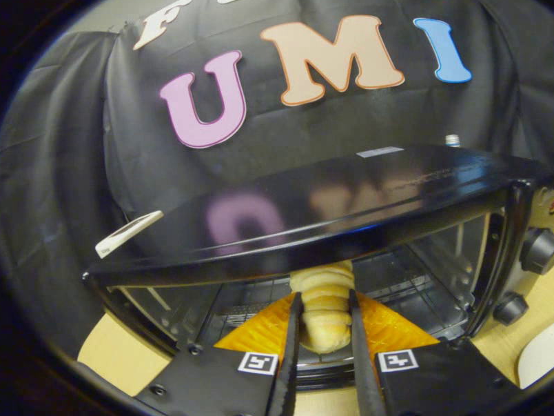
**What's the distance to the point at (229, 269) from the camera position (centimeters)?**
9 cm

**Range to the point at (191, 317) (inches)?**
7 in

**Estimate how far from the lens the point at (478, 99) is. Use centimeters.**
41 cm

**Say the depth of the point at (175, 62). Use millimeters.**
550 mm

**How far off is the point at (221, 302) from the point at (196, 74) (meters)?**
0.70 m

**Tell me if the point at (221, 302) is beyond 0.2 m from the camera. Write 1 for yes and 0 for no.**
1

